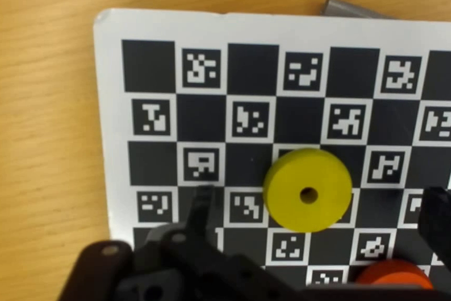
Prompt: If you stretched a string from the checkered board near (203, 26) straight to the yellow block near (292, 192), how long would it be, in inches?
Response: About 2.9 inches.

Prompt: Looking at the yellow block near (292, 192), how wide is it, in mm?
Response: The yellow block near (292, 192): about 37 millimeters.

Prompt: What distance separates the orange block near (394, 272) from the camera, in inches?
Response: 6.8 inches from the camera.

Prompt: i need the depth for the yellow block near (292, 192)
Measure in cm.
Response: Depth: 15.7 centimeters.

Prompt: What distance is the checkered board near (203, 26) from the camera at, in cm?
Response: Estimated at 14.5 centimeters.

